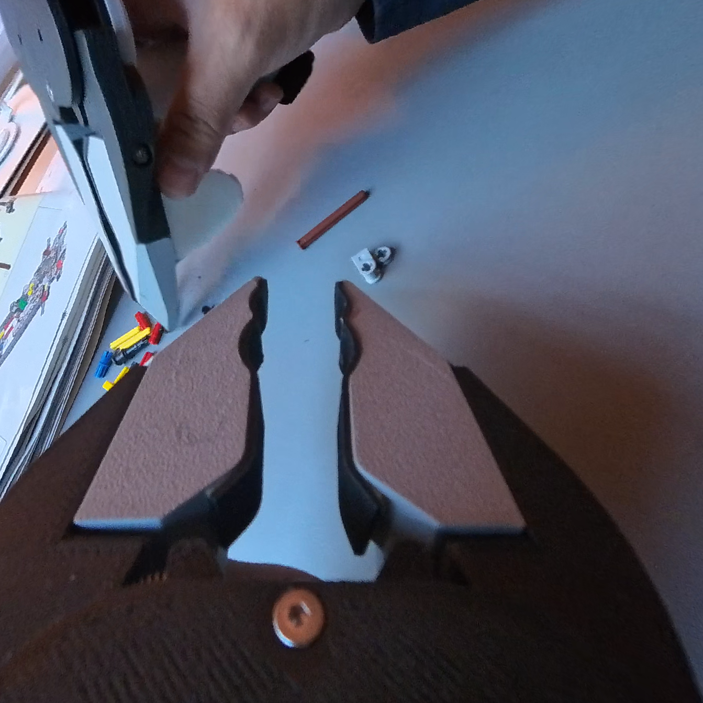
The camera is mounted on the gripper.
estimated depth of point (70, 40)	114 millimeters
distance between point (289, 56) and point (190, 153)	57 millimeters
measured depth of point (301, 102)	240 millimeters
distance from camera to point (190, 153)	157 millimeters
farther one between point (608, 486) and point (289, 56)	point (289, 56)
